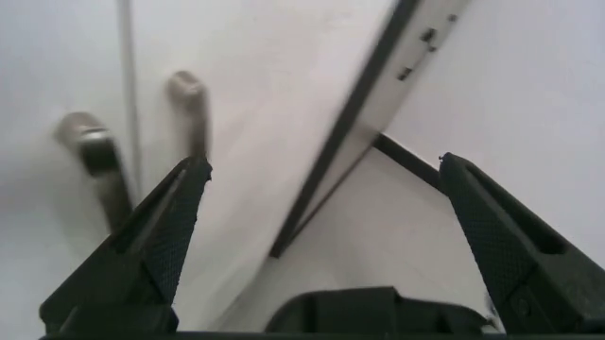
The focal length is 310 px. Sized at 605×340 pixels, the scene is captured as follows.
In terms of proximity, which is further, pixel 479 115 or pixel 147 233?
pixel 479 115

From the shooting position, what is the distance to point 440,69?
0.998 m

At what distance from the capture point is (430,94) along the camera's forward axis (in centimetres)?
106.1

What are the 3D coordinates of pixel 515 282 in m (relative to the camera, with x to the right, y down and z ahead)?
(0.057, 0.029, 0.080)

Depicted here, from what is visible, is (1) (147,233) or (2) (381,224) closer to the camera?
(1) (147,233)

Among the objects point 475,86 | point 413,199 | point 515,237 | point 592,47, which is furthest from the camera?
point 413,199

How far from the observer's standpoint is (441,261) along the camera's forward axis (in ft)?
3.499

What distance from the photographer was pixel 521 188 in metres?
1.080

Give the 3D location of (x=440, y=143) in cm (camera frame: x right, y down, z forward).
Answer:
(51.9, -11.7, 113.8)

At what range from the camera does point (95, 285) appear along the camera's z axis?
0.221 feet

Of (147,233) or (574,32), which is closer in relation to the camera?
(147,233)

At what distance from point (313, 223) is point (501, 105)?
712mm

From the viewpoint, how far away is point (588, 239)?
101.7cm

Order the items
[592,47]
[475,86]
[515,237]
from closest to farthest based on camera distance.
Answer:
[515,237], [592,47], [475,86]

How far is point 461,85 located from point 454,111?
0.312 feet

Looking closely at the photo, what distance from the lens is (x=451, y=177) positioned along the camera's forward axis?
11.9 cm

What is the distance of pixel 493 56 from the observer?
908 mm

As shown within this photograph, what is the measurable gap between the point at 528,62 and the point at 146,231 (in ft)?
3.654

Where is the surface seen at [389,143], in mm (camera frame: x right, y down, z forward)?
(364, -128, 1253)

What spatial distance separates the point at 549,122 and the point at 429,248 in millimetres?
551

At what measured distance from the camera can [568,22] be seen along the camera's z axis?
2.579 ft

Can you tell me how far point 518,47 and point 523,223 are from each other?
1.032 meters

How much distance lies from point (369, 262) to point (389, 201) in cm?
29.3
